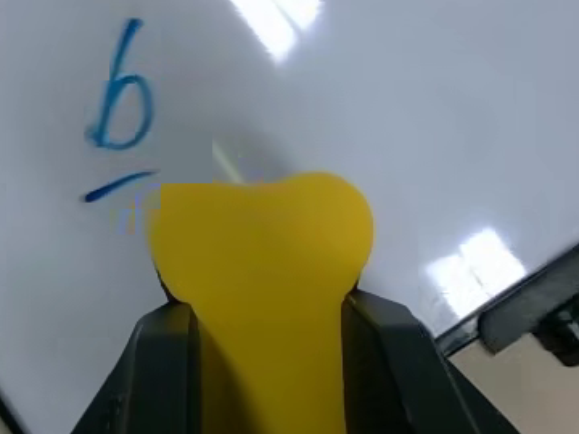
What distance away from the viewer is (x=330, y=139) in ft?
0.540

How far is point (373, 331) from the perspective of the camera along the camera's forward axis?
0.265 ft

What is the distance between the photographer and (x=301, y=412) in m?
0.090

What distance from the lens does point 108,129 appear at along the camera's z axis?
0.170 m

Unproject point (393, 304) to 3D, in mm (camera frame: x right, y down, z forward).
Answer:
(14, 13, 92)

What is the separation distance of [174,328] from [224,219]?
20mm

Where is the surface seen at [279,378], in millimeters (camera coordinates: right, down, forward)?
(-2, 23, 91)

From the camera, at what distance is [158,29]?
6.62 inches

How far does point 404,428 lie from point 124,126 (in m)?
0.125

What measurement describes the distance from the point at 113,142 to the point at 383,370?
0.118 meters

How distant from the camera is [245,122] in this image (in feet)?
0.550

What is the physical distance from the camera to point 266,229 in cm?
9.5

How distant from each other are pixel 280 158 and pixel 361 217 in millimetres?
69

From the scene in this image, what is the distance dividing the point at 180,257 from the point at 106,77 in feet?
0.310

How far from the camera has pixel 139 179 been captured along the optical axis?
0.170 metres

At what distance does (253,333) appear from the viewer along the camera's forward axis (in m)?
0.091

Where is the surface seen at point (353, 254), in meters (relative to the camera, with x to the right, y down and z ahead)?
(0.009, 0.006, 0.097)
